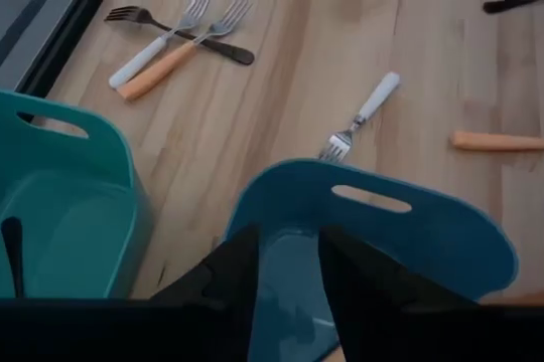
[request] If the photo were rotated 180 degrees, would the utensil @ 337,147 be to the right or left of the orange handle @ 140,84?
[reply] Left
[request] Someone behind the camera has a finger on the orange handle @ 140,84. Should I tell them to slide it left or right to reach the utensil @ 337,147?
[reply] Right
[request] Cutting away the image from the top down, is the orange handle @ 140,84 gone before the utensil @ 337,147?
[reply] Yes
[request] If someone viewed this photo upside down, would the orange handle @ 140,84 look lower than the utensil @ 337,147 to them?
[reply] Yes
